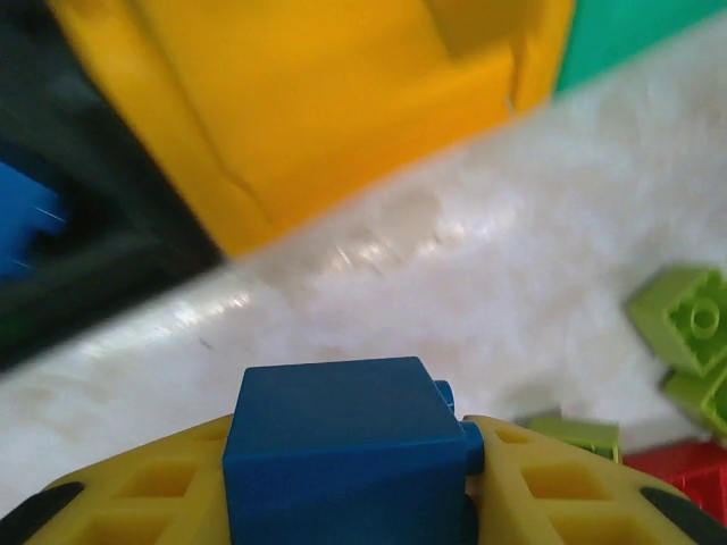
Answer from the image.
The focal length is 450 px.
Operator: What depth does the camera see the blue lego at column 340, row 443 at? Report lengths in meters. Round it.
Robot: approximately 0.07 meters
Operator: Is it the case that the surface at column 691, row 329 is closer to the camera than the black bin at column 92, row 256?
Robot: no
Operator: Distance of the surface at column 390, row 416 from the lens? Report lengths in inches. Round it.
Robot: approximately 3 inches
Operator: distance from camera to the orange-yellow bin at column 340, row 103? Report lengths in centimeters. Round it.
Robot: approximately 17 centimeters
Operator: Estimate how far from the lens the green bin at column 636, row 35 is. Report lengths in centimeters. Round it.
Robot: approximately 15 centimeters
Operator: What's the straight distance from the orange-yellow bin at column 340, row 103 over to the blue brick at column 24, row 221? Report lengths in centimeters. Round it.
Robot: approximately 11 centimeters
